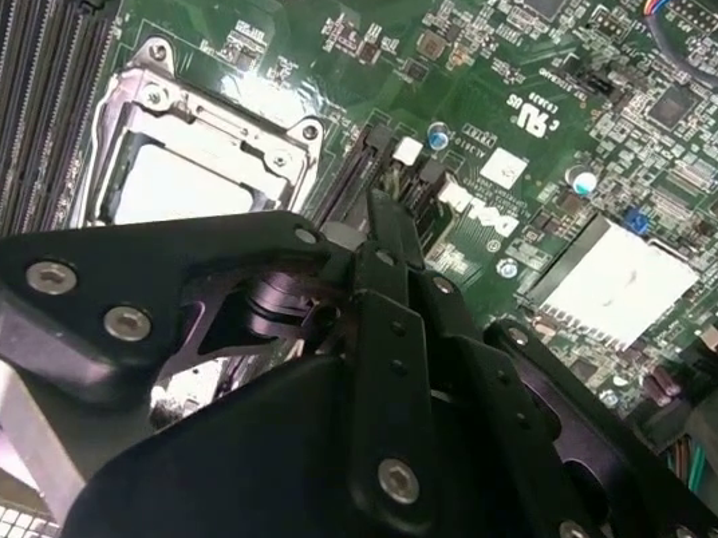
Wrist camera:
what is distance between the spot at (318, 28) and the spot at (628, 97)
Answer in centimetres.
10.5 centimetres.

What's the depth to the spot at (398, 80)? Answer in centimetres.
17.4 centimetres.

What distance separates the spot at (16, 169) from the spot at (320, 440)? Answer in centimetres.
17.7 centimetres.

What depth does the camera see the spot at (320, 440) at? Answer in centimetres.
7.5 centimetres.

I'm wondering how far the spot at (421, 288) is from the spot at (398, 80). Answer in centimetres.
7.9 centimetres.

The spot at (318, 28) — depth? Answer in centimetres.
16.5 centimetres.

Work out whether the spot at (421, 288) or the spot at (16, 169) is the more distant one.
The spot at (16, 169).

